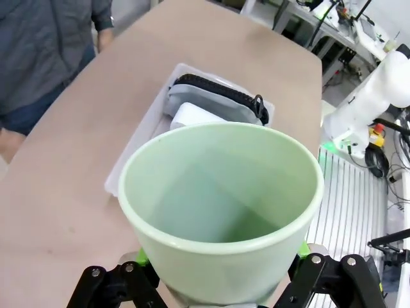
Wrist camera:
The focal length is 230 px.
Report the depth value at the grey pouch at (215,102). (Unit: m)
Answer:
0.392 m
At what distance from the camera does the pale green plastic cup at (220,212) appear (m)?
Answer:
0.145 m
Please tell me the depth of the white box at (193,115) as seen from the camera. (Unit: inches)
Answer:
15.4 in
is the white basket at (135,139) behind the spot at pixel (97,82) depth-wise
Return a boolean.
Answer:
false
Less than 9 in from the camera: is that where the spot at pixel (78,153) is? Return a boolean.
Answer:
false
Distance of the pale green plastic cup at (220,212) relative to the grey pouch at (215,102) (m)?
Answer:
0.283 m
